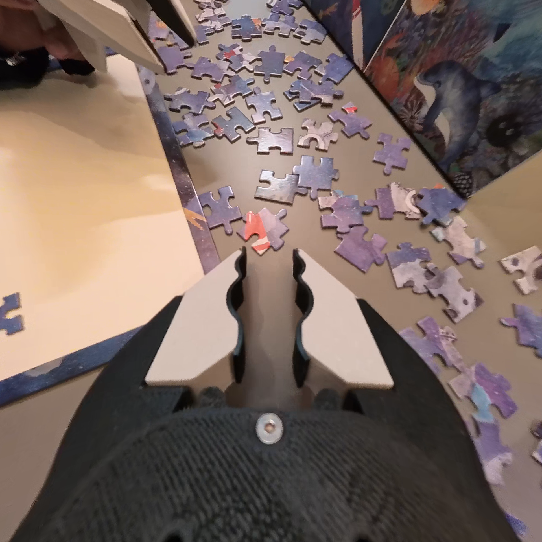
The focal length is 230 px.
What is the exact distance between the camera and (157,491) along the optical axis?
41 millimetres

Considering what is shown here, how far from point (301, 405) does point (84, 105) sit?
0.311m

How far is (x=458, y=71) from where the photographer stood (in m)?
0.160

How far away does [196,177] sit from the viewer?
18.9 cm

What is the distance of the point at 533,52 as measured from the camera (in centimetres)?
13.2

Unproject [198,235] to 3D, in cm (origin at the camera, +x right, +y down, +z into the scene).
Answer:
(-5.5, -2.7, 17.3)

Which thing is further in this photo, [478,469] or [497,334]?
[497,334]

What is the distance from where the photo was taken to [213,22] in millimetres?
242

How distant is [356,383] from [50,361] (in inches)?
7.50

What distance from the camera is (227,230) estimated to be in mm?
174

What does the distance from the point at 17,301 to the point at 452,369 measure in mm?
298

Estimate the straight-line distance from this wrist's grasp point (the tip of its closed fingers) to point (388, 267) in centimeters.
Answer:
8.8

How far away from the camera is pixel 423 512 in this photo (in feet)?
0.129

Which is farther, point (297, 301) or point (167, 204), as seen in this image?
point (167, 204)

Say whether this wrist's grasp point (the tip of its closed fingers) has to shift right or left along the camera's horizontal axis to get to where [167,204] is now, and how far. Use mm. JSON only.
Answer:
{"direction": "left", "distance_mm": 82}

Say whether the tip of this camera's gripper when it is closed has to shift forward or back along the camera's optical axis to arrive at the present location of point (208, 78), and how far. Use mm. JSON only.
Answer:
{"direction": "forward", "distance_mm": 69}

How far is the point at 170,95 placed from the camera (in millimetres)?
213

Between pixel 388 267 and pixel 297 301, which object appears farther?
pixel 388 267

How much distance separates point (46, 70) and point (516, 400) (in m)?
0.463

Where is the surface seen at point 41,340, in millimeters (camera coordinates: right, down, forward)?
(-154, 46, 152)

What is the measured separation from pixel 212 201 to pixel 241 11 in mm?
236

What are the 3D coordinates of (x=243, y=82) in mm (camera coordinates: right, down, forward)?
(-26, -180, 217)

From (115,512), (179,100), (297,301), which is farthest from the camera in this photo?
(179,100)

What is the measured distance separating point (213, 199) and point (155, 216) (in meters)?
0.047

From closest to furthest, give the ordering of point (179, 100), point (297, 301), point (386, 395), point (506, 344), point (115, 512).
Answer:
point (115, 512) < point (386, 395) < point (297, 301) < point (506, 344) < point (179, 100)

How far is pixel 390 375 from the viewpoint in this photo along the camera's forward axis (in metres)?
0.064

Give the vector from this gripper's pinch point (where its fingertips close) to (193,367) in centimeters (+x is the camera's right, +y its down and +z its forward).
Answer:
(-2.3, 4.2, -8.6)
